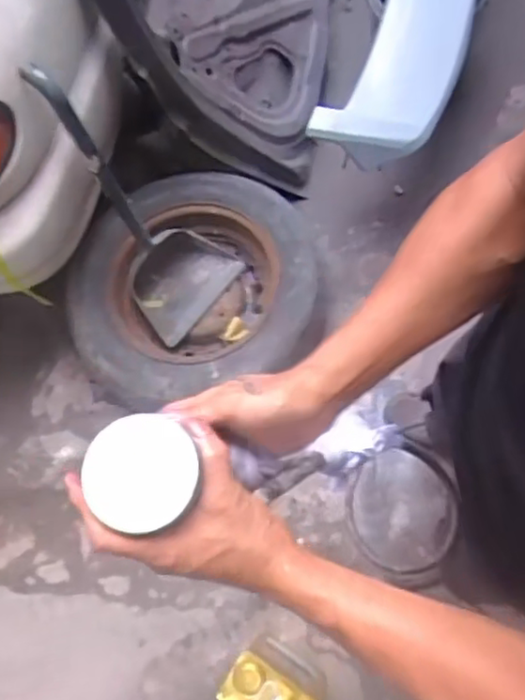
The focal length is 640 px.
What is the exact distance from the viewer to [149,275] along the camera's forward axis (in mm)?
1500

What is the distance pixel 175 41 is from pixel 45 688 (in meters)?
1.38

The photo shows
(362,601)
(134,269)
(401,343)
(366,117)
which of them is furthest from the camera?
(134,269)

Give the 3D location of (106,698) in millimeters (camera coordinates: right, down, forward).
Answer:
(-319, 717, 1376)

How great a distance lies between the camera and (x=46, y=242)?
121.0cm

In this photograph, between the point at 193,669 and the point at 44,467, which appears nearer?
the point at 193,669

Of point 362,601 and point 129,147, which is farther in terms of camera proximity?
point 129,147

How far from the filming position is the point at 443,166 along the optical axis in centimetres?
165.3

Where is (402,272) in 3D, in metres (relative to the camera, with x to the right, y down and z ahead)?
(0.107, -0.059, 0.477)

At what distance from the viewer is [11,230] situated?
1138 millimetres

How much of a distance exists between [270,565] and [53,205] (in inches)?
36.12

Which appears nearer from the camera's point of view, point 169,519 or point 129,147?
point 169,519

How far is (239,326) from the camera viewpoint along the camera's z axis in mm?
1478

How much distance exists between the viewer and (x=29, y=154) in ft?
3.57

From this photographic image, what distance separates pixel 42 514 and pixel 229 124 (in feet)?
3.25

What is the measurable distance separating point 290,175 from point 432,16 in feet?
1.75

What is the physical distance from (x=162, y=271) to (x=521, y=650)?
1229 millimetres

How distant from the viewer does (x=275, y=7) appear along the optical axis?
4.890 ft

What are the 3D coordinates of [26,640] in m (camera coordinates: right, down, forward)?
(-0.523, 0.645, 1.491)

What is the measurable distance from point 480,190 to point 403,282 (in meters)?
0.09

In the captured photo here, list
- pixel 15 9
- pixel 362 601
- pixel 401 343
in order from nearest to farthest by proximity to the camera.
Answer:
pixel 362 601 → pixel 401 343 → pixel 15 9

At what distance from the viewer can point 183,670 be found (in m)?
1.37

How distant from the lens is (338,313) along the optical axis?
1.50 meters
